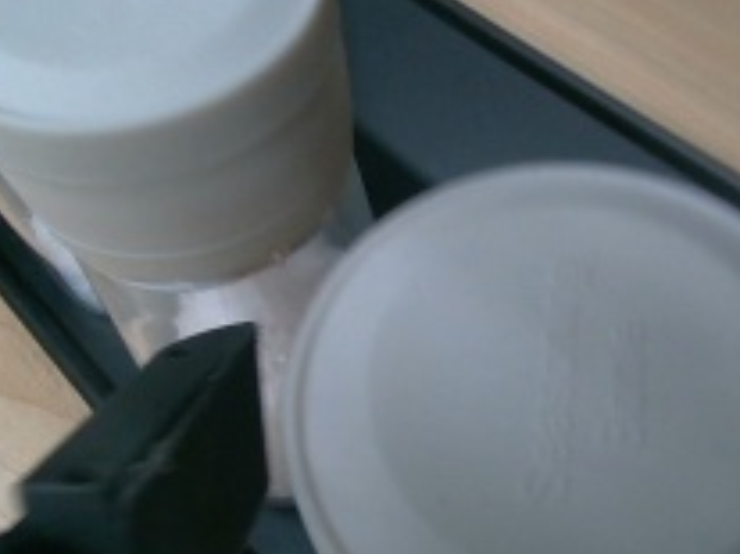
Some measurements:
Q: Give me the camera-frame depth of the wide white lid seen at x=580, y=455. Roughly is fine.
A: I'd estimate 3 in.
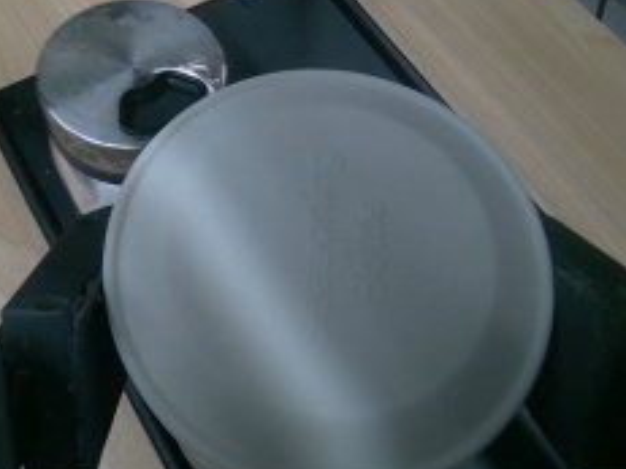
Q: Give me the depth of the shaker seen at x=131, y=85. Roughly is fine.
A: I'd estimate 6 in.
